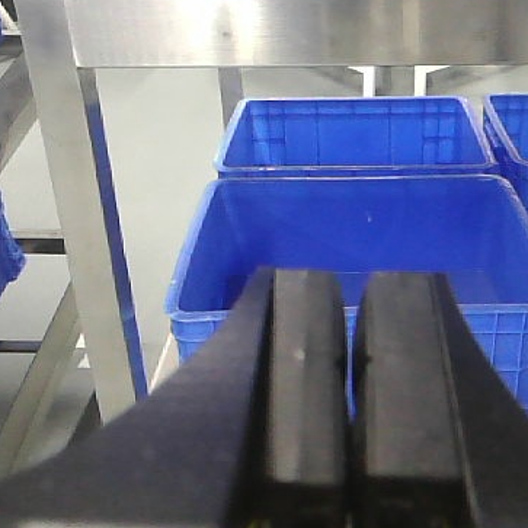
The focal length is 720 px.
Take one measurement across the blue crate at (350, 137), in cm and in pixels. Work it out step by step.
Physical size ≈ 42.7 cm
Edges: (224, 139), (481, 135)
Size in pixels = √((481 − 224)² + (139 − 135)²) = 257 px
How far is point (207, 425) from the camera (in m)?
0.074
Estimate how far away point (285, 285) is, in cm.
11.2
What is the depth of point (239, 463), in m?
0.067
